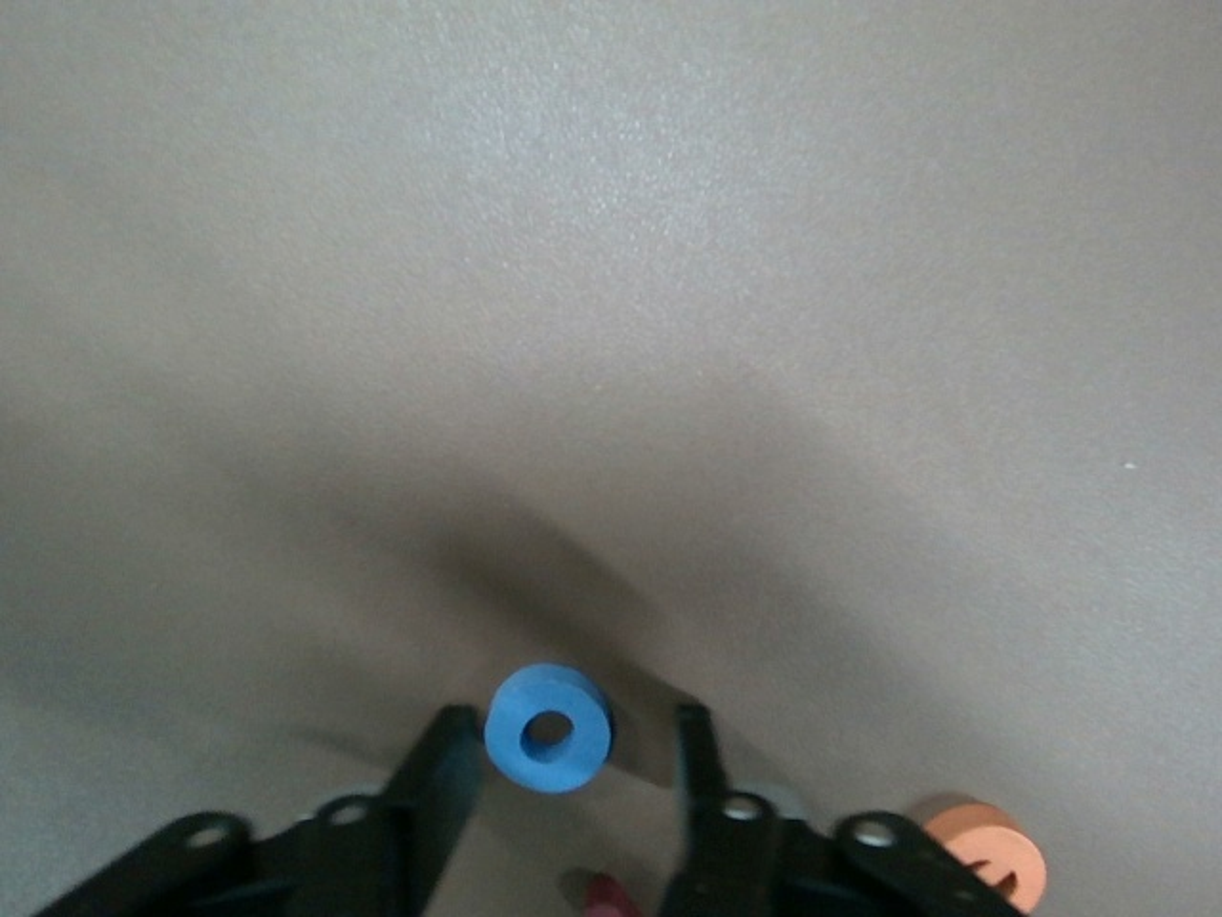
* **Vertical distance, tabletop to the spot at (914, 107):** 0.0 cm.
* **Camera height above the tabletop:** 14.0 cm.
